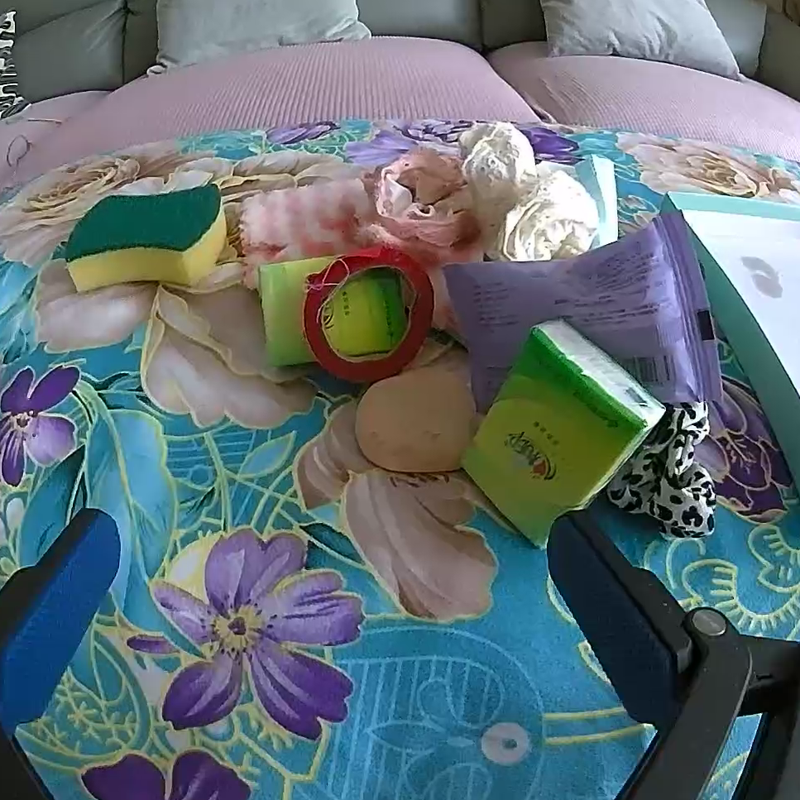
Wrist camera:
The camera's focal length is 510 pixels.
Is the pink cloth @ (601, 93) nearer the camera than the green tissue pack, or is it the reverse?
=> The green tissue pack.
Compare the depth of the tape roll and the sponge @ (169, 238). Which is farther?
=> The sponge.
Determine whether the tape roll is wider than 100 mm.
=> No.
Q: distance between the pink cloth @ (601, 93) and the sponge @ (169, 238)? No need to be exact.
=> 594 mm.
